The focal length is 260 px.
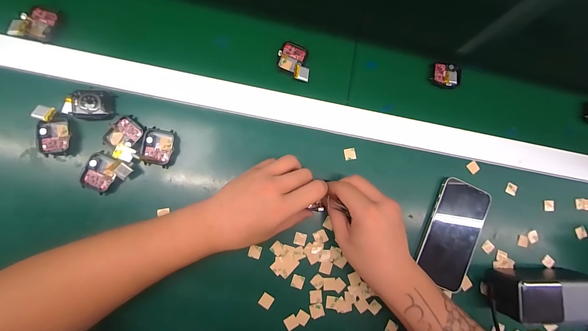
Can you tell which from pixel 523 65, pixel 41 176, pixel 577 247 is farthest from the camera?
pixel 523 65

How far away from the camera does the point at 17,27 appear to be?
308 mm

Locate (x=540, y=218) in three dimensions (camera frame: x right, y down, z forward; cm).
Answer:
(36.8, 7.9, 38.1)

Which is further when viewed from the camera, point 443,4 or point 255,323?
point 443,4

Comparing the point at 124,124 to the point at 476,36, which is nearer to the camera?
the point at 124,124

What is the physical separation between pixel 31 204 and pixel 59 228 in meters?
0.04

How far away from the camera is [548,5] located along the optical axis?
660 mm

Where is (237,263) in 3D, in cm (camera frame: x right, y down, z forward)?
(-7.2, 12.4, 32.5)

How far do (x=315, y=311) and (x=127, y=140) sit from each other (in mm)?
321

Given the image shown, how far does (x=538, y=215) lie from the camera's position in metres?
0.38

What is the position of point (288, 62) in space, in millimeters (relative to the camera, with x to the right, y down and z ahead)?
(-8, -145, 358)

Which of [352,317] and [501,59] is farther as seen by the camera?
[501,59]

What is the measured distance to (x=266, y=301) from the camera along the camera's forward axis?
12.82 inches

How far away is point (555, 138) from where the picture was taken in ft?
1.44

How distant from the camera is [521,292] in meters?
0.31

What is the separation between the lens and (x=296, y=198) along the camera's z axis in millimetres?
267

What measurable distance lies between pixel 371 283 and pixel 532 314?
21.1 centimetres

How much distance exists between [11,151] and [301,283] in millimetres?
392

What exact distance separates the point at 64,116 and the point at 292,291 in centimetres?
35.6

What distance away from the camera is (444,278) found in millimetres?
347

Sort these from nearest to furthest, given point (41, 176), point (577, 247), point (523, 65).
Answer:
point (41, 176), point (577, 247), point (523, 65)

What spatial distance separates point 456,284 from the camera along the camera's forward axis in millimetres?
349

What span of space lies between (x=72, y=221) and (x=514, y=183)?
0.60 metres
